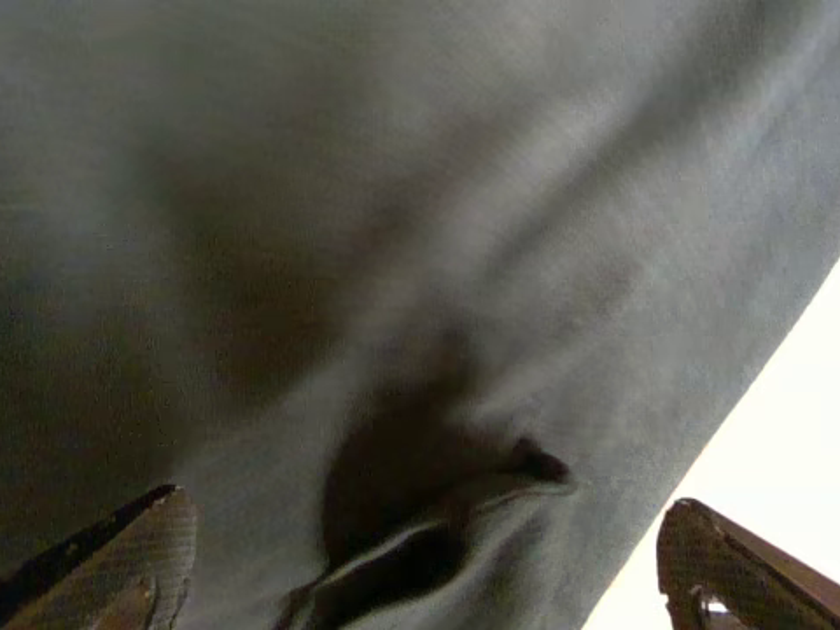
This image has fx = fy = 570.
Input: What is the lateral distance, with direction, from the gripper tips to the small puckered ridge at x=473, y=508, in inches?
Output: right: 0.5 inches
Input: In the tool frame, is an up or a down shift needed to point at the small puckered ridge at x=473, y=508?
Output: down
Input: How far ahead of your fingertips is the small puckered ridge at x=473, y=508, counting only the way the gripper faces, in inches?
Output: roughly 1.9 inches
